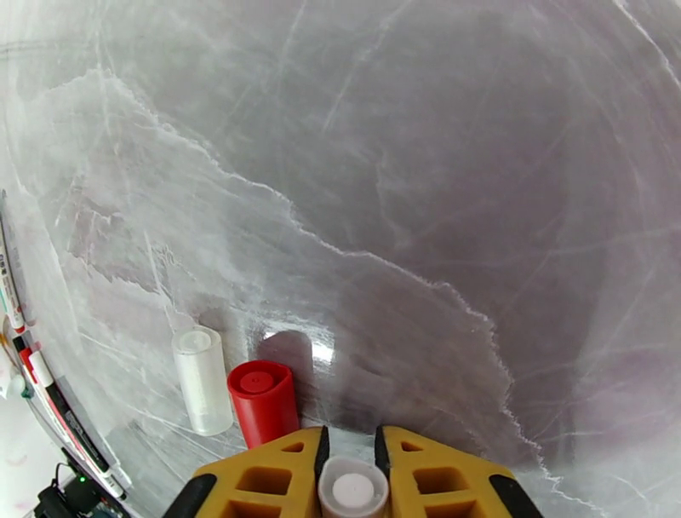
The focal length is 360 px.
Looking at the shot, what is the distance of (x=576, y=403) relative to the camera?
2.70 inches

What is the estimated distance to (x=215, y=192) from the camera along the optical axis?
84mm

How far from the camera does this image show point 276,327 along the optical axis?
9.1cm

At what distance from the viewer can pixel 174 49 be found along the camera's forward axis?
0.245 feet

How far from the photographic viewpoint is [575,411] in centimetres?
7.0

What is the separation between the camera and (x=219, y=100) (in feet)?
0.247

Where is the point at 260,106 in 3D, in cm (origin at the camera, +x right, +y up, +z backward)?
(-2.0, 3.4, -7.2)

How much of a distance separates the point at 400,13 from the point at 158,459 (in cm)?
23.8

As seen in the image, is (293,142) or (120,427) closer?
(293,142)

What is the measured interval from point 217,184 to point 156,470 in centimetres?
21.1

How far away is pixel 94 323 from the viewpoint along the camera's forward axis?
137 millimetres

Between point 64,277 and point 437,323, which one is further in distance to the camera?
point 64,277

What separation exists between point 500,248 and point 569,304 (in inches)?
0.77

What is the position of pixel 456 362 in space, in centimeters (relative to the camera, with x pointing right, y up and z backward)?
(2.4, -2.3, -7.7)

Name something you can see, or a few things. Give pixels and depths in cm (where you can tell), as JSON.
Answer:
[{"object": "pale pen cap", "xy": [352, 488], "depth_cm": 6.2}, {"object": "clear cap", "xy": [203, 379]}, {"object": "red cap", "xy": [262, 400], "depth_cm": 8.3}]

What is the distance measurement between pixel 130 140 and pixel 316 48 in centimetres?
6.6

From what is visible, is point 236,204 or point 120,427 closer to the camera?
point 236,204

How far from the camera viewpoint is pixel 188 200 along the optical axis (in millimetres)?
88
